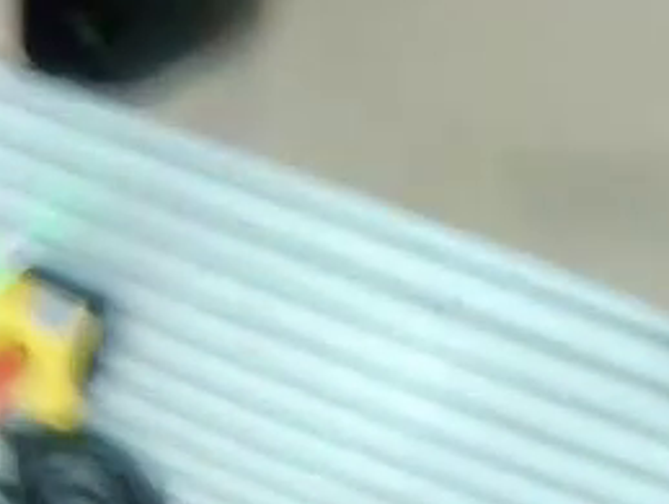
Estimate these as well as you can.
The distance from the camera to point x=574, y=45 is 31.7 cm.
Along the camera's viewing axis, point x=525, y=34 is 32.2 cm out.
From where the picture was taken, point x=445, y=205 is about 36.0 cm away.
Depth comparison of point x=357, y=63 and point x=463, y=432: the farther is point x=463, y=432.
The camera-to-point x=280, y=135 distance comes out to 37.4 cm.
